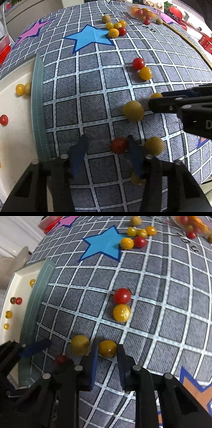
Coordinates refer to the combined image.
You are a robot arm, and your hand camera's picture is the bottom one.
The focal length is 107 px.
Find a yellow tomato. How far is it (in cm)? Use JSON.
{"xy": [107, 349], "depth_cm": 11.8}
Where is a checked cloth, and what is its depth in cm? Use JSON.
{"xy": [178, 306], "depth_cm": 11.8}
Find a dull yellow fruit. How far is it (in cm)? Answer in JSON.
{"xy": [80, 344], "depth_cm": 13.0}
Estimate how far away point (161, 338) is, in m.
0.118
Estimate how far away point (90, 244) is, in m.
0.187
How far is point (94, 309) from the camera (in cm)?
15.4
